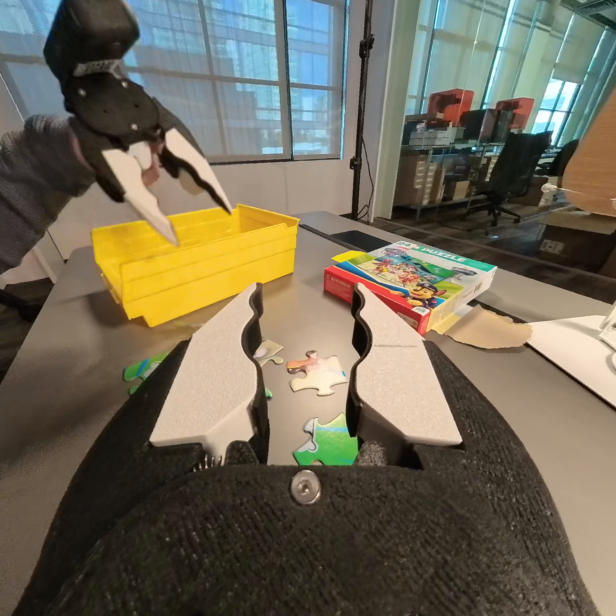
Estimate the real-world distance between the spot at pixel (372, 87) and the spot at pixel (366, 43). Use a full sentence.
The 3D distance between the spot at pixel (372, 87) and the spot at pixel (366, 43) comes to 112 inches.
How far off is the spot at pixel (325, 171) from whoever took this picture? Use a full sentence.
From the lens, the spot at pixel (325, 171) is about 130 inches away.
how far away is the spot at pixel (325, 171) from the spot at pixel (262, 407)
Use a full sentence.
The direct distance between the spot at pixel (262, 407) and the spot at pixel (325, 171) works out to 145 inches.
depth of the spot at pixel (1, 535)
Use a full sentence.
From where the picture was taken, the spot at pixel (1, 535) is about 7 inches away.
Which of the spot at pixel (191, 403) and the spot at pixel (250, 325) is at the greater distance from the camera? Use a full sentence.
Of the two, the spot at pixel (191, 403) and the spot at pixel (250, 325), the farther is the spot at pixel (250, 325).
Is the spot at pixel (372, 87) out past 50 inches from the camera?
yes
How far would I have to move to get from the spot at pixel (191, 403) to the spot at pixel (1, 535) in a straight line? Use a full sentence.
Measured point to point, the spot at pixel (191, 403) and the spot at pixel (1, 535) are 9 inches apart.
depth from camera for the spot at pixel (366, 43)
Use a full sentence.
The spot at pixel (366, 43) appears at a camera distance of 29 inches.
